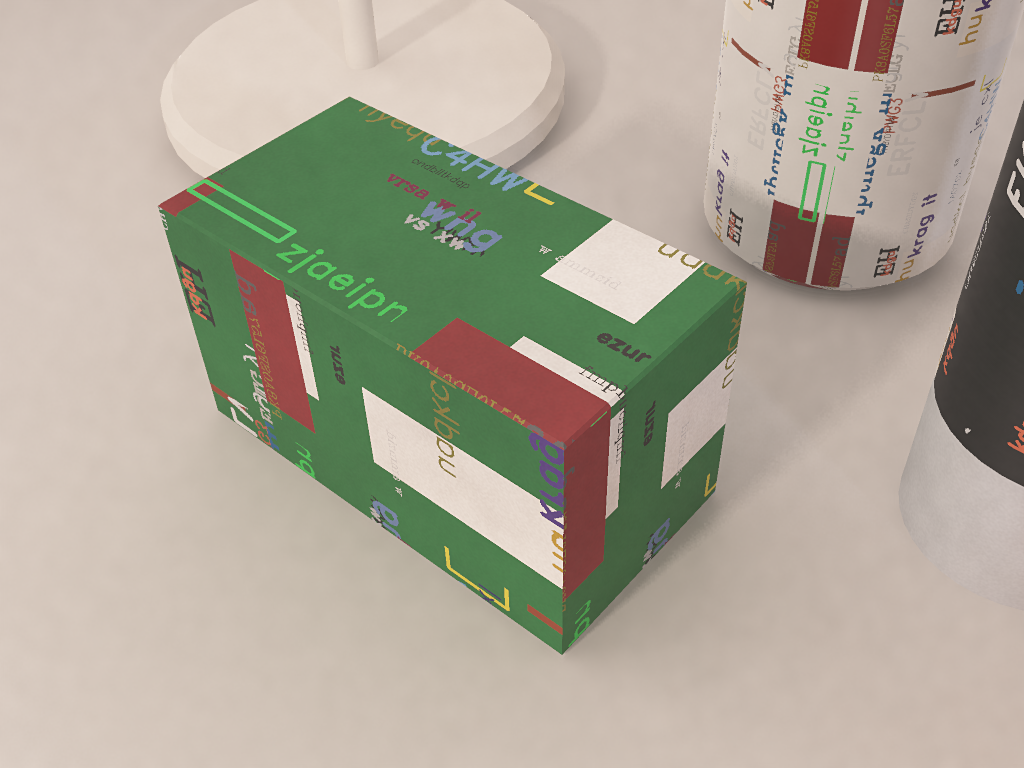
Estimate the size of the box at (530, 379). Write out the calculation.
Real size ≈ 14.7 cm
Edges: (228, 165), (703, 503)
Size in pixels = √((703 - 228)² + (503 - 165)²) = 583 px
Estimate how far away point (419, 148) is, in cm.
29.0
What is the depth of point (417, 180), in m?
0.28
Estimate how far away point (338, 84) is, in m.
0.42
